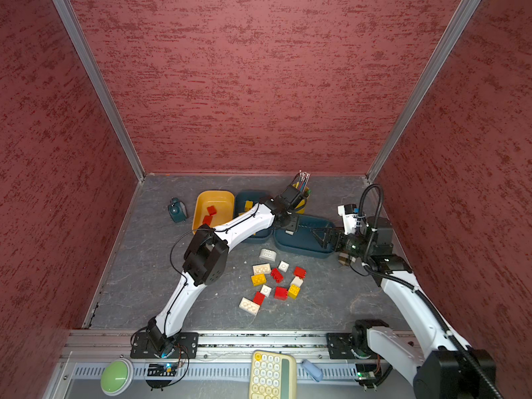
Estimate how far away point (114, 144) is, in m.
1.051
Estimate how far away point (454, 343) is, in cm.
41.6
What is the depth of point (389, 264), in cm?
58.3
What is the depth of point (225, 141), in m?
1.121
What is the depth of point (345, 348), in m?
0.746
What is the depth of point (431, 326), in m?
0.446
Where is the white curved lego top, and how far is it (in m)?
(265, 253), 0.944 m
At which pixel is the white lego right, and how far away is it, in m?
(297, 281), 0.883 m
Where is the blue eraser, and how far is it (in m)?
(311, 368), 0.695 m
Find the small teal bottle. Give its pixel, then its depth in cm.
(177, 210), 99.8 cm
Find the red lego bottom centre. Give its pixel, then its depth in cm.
(258, 298), 84.0 cm
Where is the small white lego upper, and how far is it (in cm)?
(283, 265), 92.7 cm
